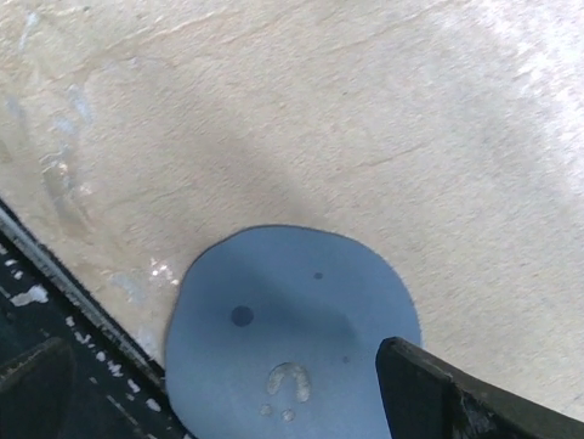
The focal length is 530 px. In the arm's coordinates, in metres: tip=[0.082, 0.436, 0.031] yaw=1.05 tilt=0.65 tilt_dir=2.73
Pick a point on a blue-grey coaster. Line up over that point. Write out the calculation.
Blue-grey coaster: at (294, 302)
Going straight down, the gripper lands at: (230, 328)
Error right in the image ~ 0.019 m
Error up in the image ~ 0.009 m
Image right, in the arm's axes = (cos(yaw), sin(yaw)) = (cos(1.05), sin(1.05)) = (0.498, 0.867)
Image up, in the arm's axes = (-sin(yaw), cos(yaw)) = (-0.867, 0.498)
Move = error right * image right + error up * image up = 0.019 * (0.498, 0.867) + 0.009 * (-0.867, 0.498) = (0.002, 0.021) m
New position = tip + move = (0.082, 0.436) + (0.002, 0.021) = (0.084, 0.457) m
Length of the move = sqrt(0.002**2 + 0.021**2) = 0.021 m
Lined up before the move (within 0.02 m)? 0.021 >= 0.02, so no
